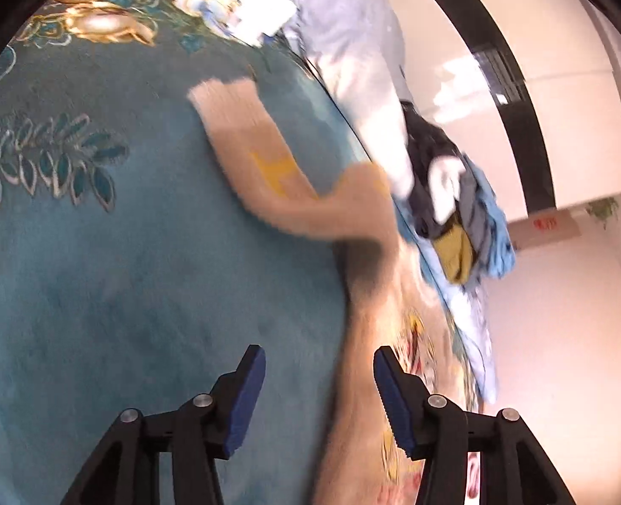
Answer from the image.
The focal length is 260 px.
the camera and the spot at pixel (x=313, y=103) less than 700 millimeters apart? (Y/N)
Y
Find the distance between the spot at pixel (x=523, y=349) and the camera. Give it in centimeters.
The spot at pixel (x=523, y=349) sits 171.6 centimeters from the camera.
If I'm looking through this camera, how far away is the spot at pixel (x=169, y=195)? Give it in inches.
The depth of the spot at pixel (x=169, y=195) is 5.8 inches.
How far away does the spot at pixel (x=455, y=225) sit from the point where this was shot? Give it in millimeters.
In camera coordinates, the spot at pixel (x=455, y=225) has a depth of 468 millimeters.
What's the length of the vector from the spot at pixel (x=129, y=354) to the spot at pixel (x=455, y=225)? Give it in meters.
The estimated distance from the spot at pixel (x=455, y=225) to the spot at pixel (x=129, y=354) is 0.542 meters.
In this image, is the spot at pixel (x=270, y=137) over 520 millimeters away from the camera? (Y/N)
N
